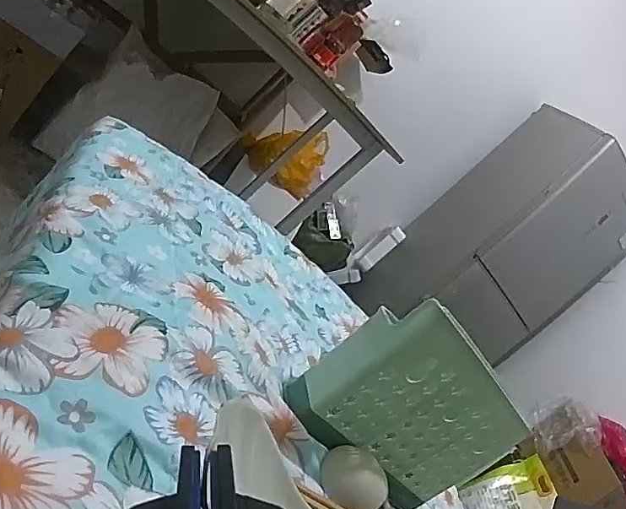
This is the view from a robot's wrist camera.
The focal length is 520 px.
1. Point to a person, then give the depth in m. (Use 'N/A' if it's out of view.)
N/A
2. From the camera, how far is the spot at pixel (565, 256) in m? Tell me briefly.
About 2.25 meters from the camera.
3. What's the range from the camera to the spot at pixel (460, 278) in m? Tell me briefly.
Roughly 2.23 meters from the viewpoint.
